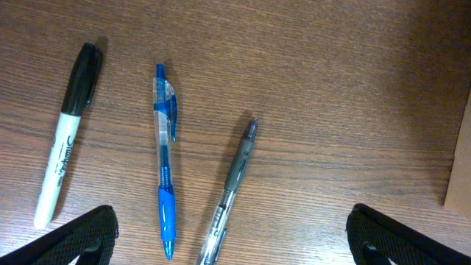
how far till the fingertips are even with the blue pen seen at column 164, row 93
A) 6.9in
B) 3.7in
B
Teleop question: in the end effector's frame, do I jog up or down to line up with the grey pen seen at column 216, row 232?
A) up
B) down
B
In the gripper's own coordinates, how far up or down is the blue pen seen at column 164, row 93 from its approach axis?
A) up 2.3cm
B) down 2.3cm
A
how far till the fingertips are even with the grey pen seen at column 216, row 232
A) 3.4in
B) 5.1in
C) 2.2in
C
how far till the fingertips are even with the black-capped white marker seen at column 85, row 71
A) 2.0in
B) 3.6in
B
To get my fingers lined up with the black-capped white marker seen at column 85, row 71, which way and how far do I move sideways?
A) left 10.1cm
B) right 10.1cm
A
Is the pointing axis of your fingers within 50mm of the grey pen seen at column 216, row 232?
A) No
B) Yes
A
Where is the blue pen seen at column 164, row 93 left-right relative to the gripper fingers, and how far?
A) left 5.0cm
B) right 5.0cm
A
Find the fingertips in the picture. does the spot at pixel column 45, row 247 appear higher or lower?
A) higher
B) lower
B
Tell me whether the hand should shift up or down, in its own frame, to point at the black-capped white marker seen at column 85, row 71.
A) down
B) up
B
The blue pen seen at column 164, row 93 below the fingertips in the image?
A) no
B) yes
A
